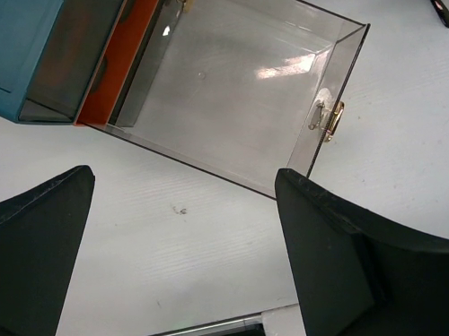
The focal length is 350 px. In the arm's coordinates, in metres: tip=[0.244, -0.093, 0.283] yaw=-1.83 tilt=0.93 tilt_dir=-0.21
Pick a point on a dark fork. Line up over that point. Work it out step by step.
Dark fork: at (444, 14)
Where the gripper would land: (207, 159)
Gap right in the image: about 0.270 m
Gap up in the image: about 0.166 m
Image right, in the arm's axes = (cos(yaw), sin(yaw)) = (cos(-1.83), sin(-1.83)) = (-0.256, -0.967)
Image up, in the arm's axes = (-sin(yaw), cos(yaw)) = (0.967, -0.256)
Move = gap right * image right + gap up * image up = 0.270 * (-0.256, -0.967) + 0.166 * (0.967, -0.256) = (0.091, -0.304) m
Target = tip + move = (0.244, -0.093) + (0.091, -0.304) = (0.335, -0.397) m
Distance to move = sqrt(0.091^2 + (-0.304)^2) = 0.317 m
Already lined up (within 0.02 m)? 0.317 >= 0.02, so no
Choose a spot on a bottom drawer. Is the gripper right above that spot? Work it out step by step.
Bottom drawer: at (242, 66)
Where the gripper would land: (207, 159)
Gap right in the image: about 0.042 m
Gap up in the image: about 0.110 m
Image right, in the arm's axes = (cos(yaw), sin(yaw)) = (cos(-1.83), sin(-1.83)) = (-0.256, -0.967)
Image up, in the arm's axes = (-sin(yaw), cos(yaw)) = (0.967, -0.256)
Move = gap right * image right + gap up * image up = 0.042 * (-0.256, -0.967) + 0.110 * (0.967, -0.256) = (0.096, -0.069) m
Target = tip + move = (0.244, -0.093) + (0.096, -0.069) = (0.340, -0.162) m
Distance to move = sqrt(0.096^2 + (-0.069)^2) = 0.118 m
Lined up (within 0.02 m)? 0.118 >= 0.02, so no
